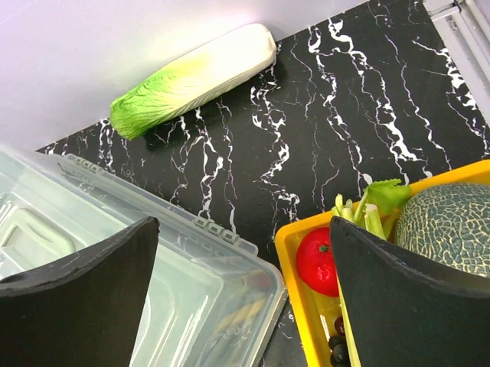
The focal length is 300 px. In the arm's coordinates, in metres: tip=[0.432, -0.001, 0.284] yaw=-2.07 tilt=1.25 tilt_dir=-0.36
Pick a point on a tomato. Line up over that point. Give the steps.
Tomato: at (315, 265)
Where the gripper would land: (317, 263)
Offset right in the picture: about -0.002 m
Offset up in the picture: about -0.003 m
Picture right, in the arm's axes = (cos(yaw), sin(yaw)) = (cos(-2.07), sin(-2.07)) = (-0.479, -0.878)
Picture up, in the arm's axes = (-sin(yaw), cos(yaw)) = (0.878, -0.479)
Move = offset right * picture right + offset up * picture up = -0.002 * (-0.479, -0.878) + (-0.003) * (0.878, -0.479) = (-0.002, 0.003) m
New position = tip + move = (0.432, -0.001) + (-0.002, 0.003) = (0.430, 0.002) m
Distance to move = sqrt((-0.002)^2 + 0.003^2) = 0.004 m
Already lined up (within 0.02 m)? 0.004 < 0.02, so yes
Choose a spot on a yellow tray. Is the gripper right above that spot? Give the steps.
Yellow tray: at (315, 310)
Where the gripper would land: (317, 263)
Offset right in the picture: about -0.014 m
Offset up in the picture: about -0.049 m
Picture right, in the arm's axes = (cos(yaw), sin(yaw)) = (cos(-2.07), sin(-2.07)) = (-0.479, -0.878)
Picture up, in the arm's axes = (-sin(yaw), cos(yaw)) = (0.878, -0.479)
Move = offset right * picture right + offset up * picture up = -0.014 * (-0.479, -0.878) + (-0.049) * (0.878, -0.479) = (-0.036, 0.036) m
New position = tip + move = (0.432, -0.001) + (-0.036, 0.036) = (0.396, 0.035) m
Distance to move = sqrt((-0.036)^2 + 0.036^2) = 0.051 m
Lined up (within 0.02 m)? 0.051 >= 0.02, so no
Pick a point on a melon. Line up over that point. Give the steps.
Melon: at (442, 225)
Where the gripper would land: (317, 263)
Offset right in the picture: about 0.114 m
Offset up in the picture: about 0.019 m
Picture right, in the arm's axes = (cos(yaw), sin(yaw)) = (cos(-2.07), sin(-2.07)) = (-0.479, -0.878)
Picture up, in the arm's axes = (-sin(yaw), cos(yaw)) = (0.878, -0.479)
Move = offset right * picture right + offset up * picture up = 0.114 * (-0.479, -0.878) + 0.019 * (0.878, -0.479) = (-0.038, -0.109) m
New position = tip + move = (0.432, -0.001) + (-0.038, -0.109) = (0.394, -0.110) m
Distance to move = sqrt((-0.038)^2 + (-0.109)^2) = 0.115 m
Already lined up (within 0.02 m)? 0.115 >= 0.02, so no
